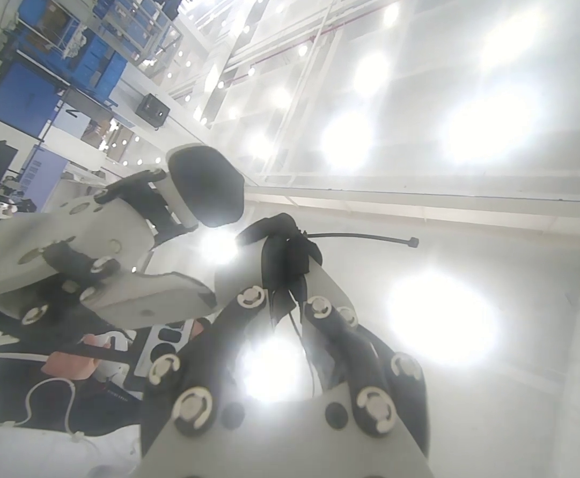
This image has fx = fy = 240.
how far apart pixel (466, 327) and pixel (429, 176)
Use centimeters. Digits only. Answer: 333.0
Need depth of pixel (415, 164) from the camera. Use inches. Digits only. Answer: 229.4
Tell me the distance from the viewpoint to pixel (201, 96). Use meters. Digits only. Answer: 9.968
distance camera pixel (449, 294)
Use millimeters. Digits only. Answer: 4936
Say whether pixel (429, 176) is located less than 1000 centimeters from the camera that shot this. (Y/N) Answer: Y
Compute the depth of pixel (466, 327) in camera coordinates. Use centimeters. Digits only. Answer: 465.4
